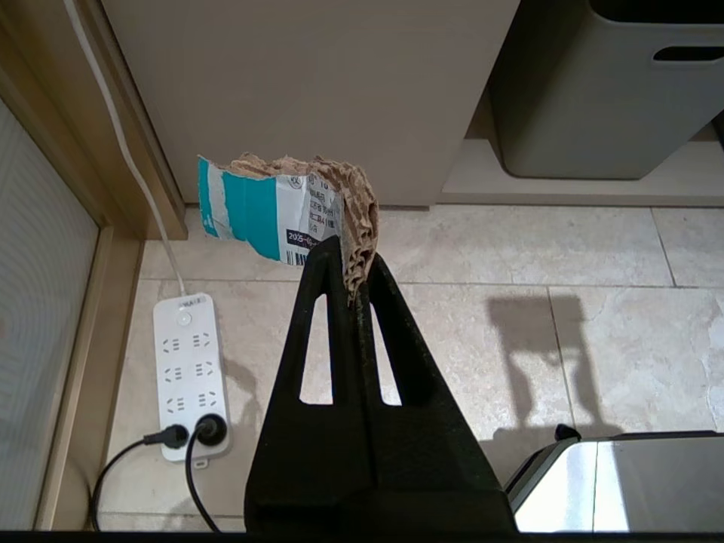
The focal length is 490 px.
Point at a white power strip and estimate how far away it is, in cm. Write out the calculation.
Location: (191, 393)
Endpoints: (179, 297), (199, 459)
Size in pixels = √((199 − 179)² + (459 − 297)²) = 163 px
Real size ≈ 23.0 cm
Distance = focal length × real size ÷ size in pixels = 490 × 23.0 ÷ 163 = 69.1 cm
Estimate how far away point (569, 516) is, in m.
0.406
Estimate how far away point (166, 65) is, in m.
0.552
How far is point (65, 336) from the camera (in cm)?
59.7
